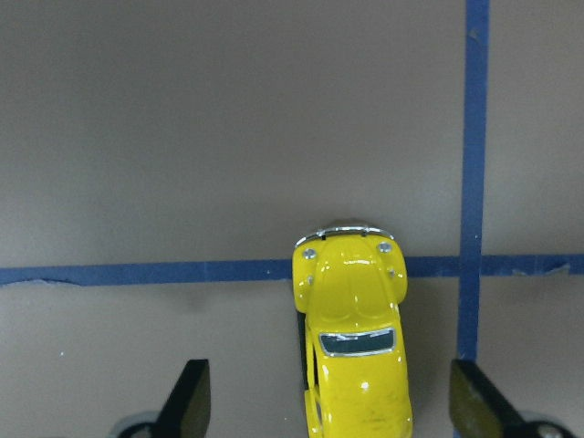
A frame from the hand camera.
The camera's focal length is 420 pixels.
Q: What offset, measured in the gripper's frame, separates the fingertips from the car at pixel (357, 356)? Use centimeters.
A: 1.1 right; 0.7 up; 0.1 back
